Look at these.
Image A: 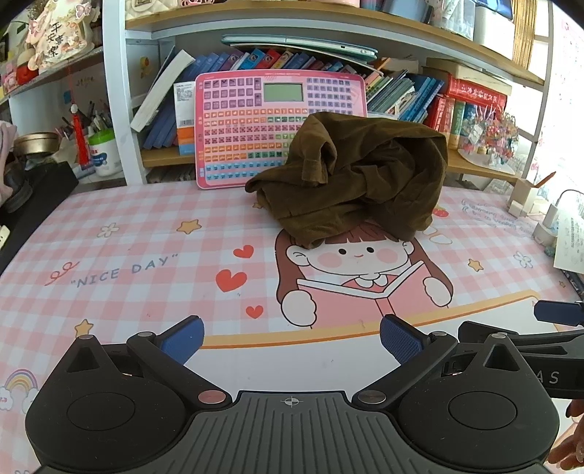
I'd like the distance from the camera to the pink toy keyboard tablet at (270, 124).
Somewhere near 434 millimetres.
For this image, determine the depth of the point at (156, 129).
It's about 483 millimetres away.
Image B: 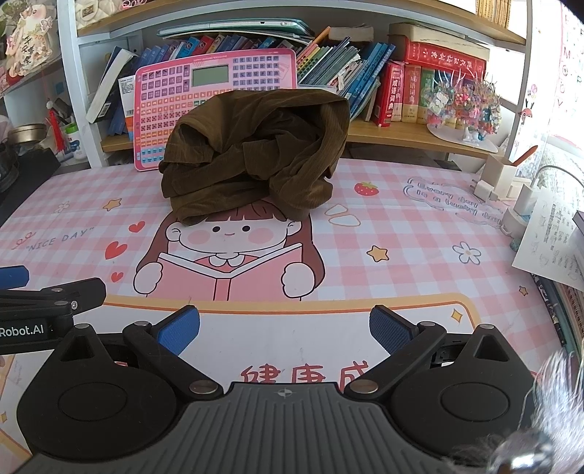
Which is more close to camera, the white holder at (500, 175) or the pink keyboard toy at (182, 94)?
Going with the white holder.
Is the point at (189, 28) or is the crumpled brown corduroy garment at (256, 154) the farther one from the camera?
That's the point at (189, 28).
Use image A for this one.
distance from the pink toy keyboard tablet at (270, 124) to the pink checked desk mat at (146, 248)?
287 millimetres or so.
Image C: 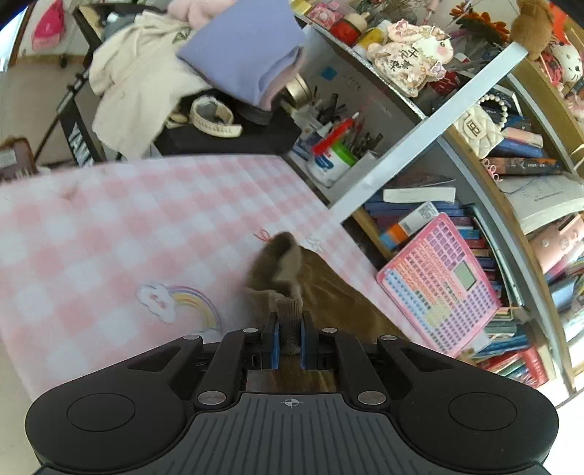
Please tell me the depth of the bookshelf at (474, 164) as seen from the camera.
Close to 452 millimetres.
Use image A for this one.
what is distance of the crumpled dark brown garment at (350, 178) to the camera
About 334 millimetres.
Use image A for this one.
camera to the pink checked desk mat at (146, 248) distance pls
324 millimetres, roughly.
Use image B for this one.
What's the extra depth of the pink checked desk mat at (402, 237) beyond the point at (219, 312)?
My estimate is 72 millimetres.
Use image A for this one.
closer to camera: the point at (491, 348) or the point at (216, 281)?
The point at (491, 348) is closer.
